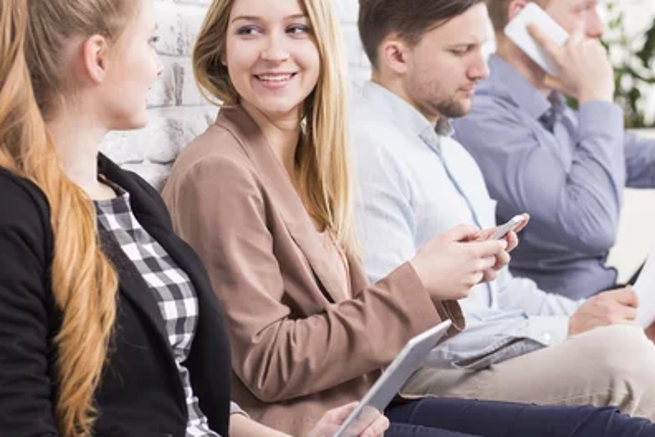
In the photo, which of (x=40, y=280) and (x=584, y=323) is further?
(x=584, y=323)

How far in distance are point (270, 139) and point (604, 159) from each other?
3.27 feet

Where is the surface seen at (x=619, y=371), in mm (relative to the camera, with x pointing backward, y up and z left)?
(-2196, -261, -497)

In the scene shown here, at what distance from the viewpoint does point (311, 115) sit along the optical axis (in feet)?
6.95

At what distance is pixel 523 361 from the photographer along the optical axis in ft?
7.54

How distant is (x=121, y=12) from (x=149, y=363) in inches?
17.4

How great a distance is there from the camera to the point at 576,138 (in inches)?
119

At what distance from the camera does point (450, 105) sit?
2.55 m

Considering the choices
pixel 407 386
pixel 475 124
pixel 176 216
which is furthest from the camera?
pixel 475 124

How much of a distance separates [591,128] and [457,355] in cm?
78

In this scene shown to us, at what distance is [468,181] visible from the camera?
101 inches

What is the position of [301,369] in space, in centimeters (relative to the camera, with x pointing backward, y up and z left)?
(-190, -22, 4)

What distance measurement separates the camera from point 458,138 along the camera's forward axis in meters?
2.89

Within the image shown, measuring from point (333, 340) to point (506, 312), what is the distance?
59 cm

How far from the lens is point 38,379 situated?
1.45 m

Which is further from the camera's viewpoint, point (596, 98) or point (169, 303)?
point (596, 98)

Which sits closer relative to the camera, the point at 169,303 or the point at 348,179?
the point at 169,303

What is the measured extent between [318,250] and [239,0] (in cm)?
42

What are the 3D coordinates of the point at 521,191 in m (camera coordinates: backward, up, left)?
(-2.79, 0.06, -0.42)

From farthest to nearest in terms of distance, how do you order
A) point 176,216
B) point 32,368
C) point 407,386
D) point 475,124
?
point 475,124 > point 407,386 > point 176,216 > point 32,368

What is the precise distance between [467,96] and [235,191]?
80cm

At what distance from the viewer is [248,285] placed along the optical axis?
6.22ft

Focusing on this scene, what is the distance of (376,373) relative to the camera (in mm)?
2092
